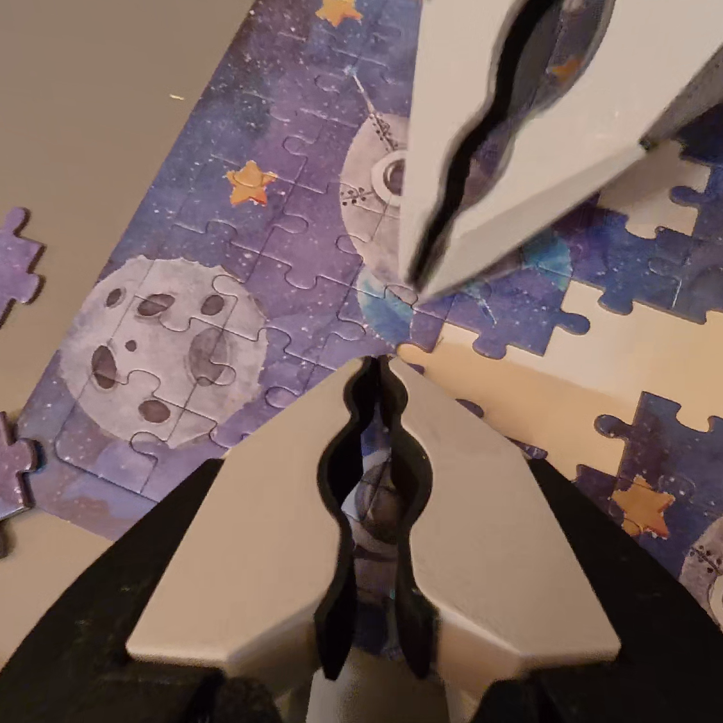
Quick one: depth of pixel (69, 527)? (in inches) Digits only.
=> 5.8
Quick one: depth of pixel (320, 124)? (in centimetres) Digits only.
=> 18.7
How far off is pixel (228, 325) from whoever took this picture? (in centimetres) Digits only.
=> 16.4
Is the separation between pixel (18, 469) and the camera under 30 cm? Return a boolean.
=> True
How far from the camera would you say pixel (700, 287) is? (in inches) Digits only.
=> 6.2
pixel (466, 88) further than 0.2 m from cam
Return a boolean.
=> False
